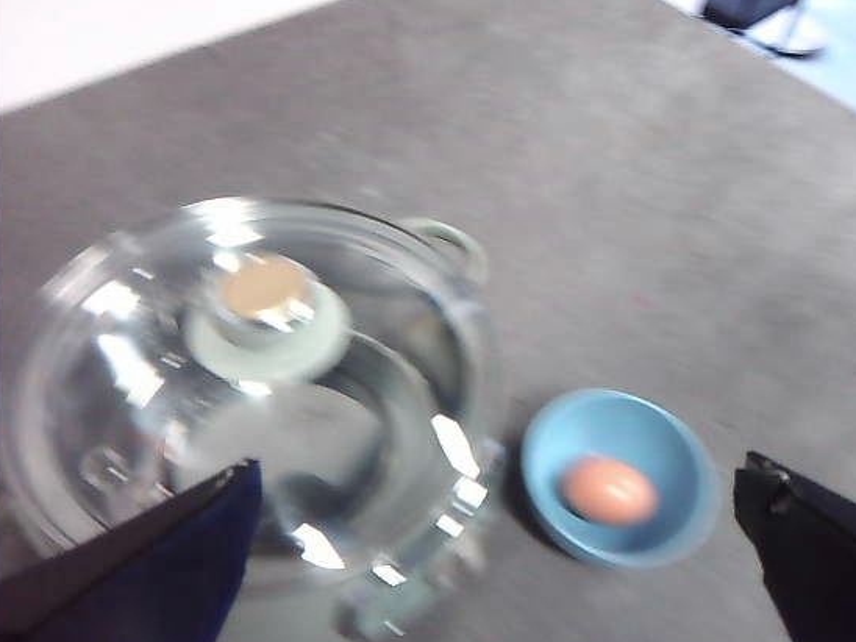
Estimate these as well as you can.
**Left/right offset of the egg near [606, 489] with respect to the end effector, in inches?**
right 2.8 inches

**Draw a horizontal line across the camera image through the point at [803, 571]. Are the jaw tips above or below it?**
above

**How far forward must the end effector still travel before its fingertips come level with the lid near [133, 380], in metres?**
about 0.219 metres

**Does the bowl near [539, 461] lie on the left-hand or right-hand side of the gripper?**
right

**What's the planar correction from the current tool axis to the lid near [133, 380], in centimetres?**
left 18.9 centimetres; down 7.8 centimetres

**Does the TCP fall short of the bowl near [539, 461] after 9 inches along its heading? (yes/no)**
yes

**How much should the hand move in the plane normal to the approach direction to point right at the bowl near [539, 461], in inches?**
right 1.0 inches; down 6.9 inches

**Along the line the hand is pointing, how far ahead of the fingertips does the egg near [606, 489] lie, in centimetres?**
about 29.4 centimetres

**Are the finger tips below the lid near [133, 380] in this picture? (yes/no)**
yes

